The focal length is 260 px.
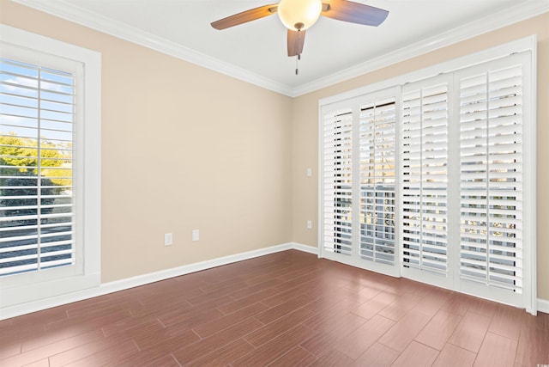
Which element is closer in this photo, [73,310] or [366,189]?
[73,310]

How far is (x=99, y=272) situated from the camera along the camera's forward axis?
98.8 inches

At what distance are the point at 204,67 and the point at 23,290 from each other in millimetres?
2898

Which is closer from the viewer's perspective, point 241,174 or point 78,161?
point 78,161

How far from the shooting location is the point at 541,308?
2203 millimetres

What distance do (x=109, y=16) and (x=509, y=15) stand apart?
3.73 metres

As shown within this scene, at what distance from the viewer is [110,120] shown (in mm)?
2590

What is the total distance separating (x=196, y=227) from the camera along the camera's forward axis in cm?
324

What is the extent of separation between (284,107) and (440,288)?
3308 millimetres

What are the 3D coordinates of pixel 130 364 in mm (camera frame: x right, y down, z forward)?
(-878, 1107, 1570)

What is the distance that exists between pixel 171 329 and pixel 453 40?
3776 mm

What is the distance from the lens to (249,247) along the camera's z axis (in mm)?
3826

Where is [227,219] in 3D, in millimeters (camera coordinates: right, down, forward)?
(-649, 500, 3566)

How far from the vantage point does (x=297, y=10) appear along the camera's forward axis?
4.99ft

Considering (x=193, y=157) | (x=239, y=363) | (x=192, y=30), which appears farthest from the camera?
(x=193, y=157)

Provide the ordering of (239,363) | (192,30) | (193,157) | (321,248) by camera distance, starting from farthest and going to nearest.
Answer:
(321,248) > (193,157) > (192,30) > (239,363)

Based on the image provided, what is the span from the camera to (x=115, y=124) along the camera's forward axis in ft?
8.60

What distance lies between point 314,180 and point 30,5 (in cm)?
363

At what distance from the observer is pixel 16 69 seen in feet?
6.97

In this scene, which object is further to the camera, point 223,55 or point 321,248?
point 321,248

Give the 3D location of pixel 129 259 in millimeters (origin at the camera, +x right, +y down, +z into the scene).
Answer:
(-1536, 806, 2713)

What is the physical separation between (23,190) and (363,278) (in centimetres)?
344

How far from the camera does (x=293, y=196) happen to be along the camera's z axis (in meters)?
4.43
